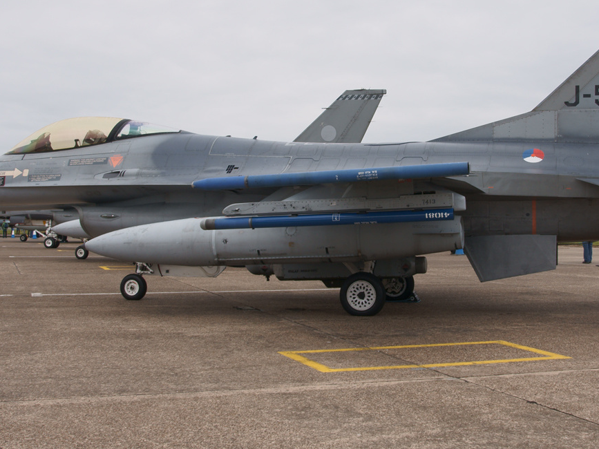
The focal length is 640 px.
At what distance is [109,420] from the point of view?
12.6 ft

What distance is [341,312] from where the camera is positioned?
8682 millimetres

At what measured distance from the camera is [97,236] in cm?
1015

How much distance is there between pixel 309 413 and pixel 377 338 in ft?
9.29

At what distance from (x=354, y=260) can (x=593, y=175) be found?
3167 millimetres

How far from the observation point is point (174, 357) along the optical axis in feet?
18.7

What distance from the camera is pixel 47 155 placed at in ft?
34.7

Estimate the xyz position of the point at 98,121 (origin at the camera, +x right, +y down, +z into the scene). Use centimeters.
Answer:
(-324, -167, 1047)

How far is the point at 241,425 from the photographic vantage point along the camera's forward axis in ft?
12.1

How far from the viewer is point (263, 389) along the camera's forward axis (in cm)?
450

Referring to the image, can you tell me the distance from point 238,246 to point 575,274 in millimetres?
10296

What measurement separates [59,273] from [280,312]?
871 centimetres

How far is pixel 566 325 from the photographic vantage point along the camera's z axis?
7.40 metres

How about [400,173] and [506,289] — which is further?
[506,289]

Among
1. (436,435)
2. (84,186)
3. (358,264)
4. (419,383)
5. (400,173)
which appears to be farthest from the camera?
(84,186)

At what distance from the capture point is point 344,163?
28.5ft

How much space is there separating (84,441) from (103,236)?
568cm

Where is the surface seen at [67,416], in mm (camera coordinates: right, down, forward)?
(-1365, 1127, 3932)

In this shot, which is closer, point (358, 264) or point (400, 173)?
point (400, 173)

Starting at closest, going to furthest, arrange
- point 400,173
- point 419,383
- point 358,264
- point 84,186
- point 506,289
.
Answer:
point 419,383
point 400,173
point 358,264
point 84,186
point 506,289

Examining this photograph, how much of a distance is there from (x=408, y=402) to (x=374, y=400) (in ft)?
0.73

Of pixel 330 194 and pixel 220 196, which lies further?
pixel 220 196

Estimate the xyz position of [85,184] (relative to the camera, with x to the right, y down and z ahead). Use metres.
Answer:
(-3.29, -0.63, 10.02)
